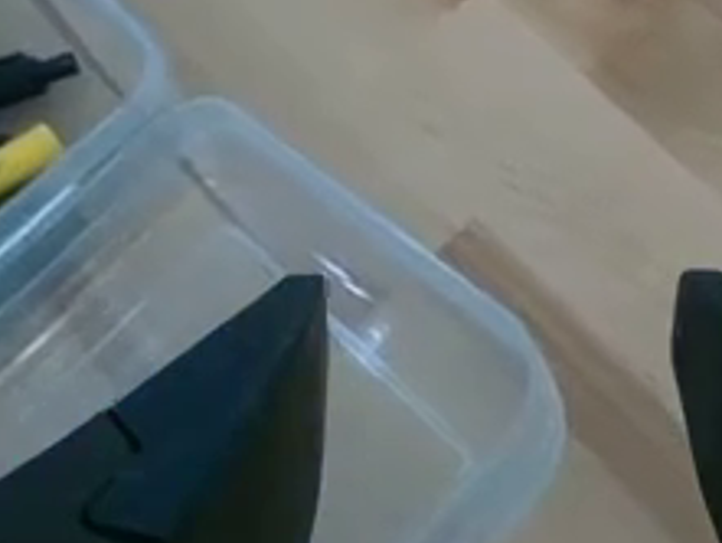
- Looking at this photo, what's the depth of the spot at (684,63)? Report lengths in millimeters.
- It's about 253 mm away.
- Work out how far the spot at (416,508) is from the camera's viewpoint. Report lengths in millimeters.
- 234 mm, roughly.
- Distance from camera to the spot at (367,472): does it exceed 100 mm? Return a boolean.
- true
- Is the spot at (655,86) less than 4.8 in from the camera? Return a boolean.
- false
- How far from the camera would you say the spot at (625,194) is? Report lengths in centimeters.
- About 24.7 cm.
